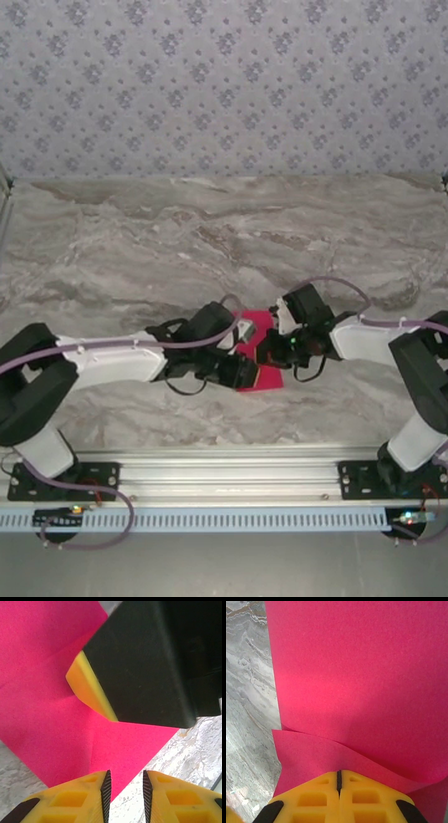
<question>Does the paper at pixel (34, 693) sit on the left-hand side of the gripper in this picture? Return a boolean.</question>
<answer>True</answer>
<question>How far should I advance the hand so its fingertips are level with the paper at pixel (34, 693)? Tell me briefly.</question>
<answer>It's 0.025 meters.</answer>
